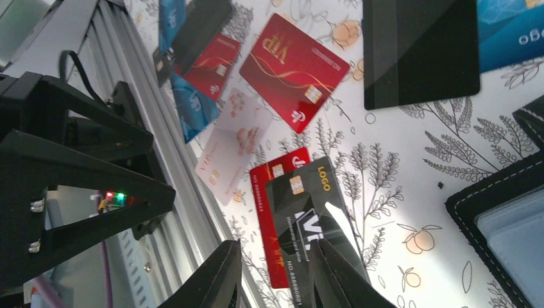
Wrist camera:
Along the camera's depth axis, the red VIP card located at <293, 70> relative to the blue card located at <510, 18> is farther.
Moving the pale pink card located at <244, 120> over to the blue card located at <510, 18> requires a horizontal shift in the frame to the right.
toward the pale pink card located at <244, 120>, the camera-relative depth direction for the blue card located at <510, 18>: farther
